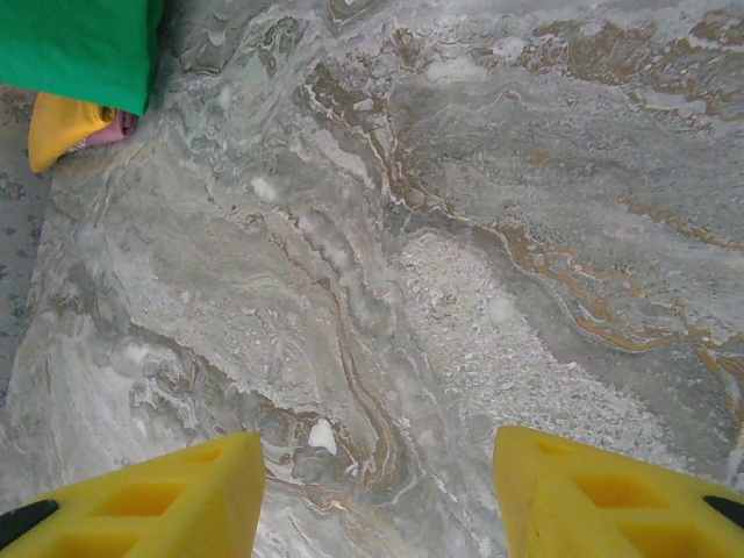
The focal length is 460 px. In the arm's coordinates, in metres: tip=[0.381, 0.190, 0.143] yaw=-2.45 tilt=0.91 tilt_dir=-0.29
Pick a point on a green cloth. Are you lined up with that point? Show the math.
Green cloth: at (88, 51)
Where the gripper would land if it went straight down: (551, 424)
Gap right in the picture ≈ -0.320 m
Gap up in the picture ≈ 0.304 m
Picture right, in the arm's axes = (cos(yaw), sin(yaw)) = (cos(-2.45), sin(-2.45)) = (-0.770, -0.638)
Picture up, in the arm's axes = (-sin(yaw), cos(yaw)) = (0.638, -0.770)
Move = gap right × picture right + gap up × picture up = -0.320 × (-0.770, -0.638) + 0.304 × (0.638, -0.770) = (0.440, -0.030) m
Goal = tip + move = (0.381, 0.190) + (0.440, -0.030) = (0.821, 0.160) m
Length of the move = √(0.440² + (-0.030)²) = 0.441 m
Lined up (within 0.02 m)? 0.441 ≥ 0.02, so no
